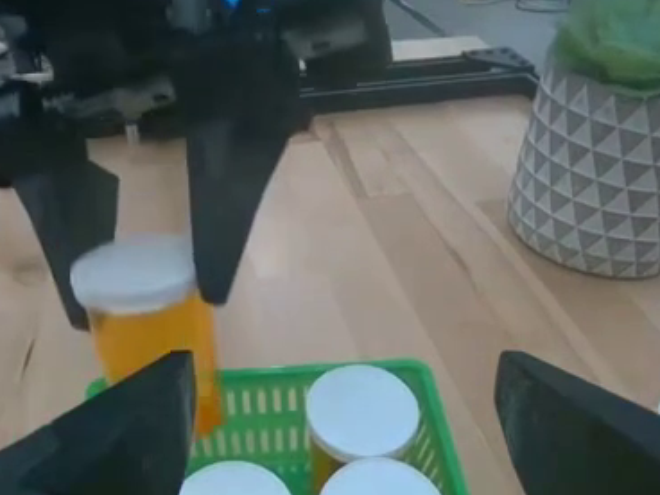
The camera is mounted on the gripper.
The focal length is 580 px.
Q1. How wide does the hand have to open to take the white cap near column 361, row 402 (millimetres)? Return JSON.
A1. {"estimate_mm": 44}

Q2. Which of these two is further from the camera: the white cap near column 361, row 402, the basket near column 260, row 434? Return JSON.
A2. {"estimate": "basket"}

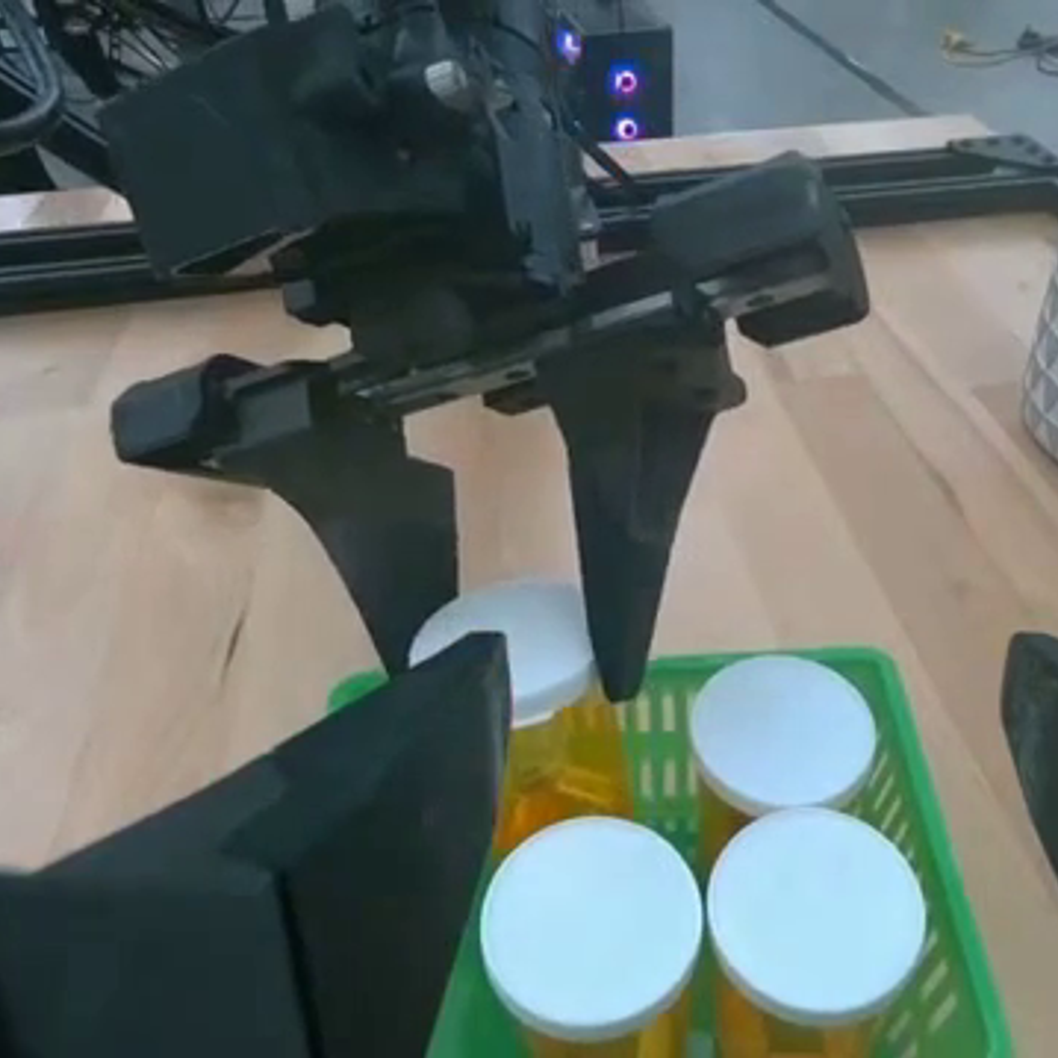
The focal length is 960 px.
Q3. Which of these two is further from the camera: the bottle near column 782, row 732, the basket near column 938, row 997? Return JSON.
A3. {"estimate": "bottle"}

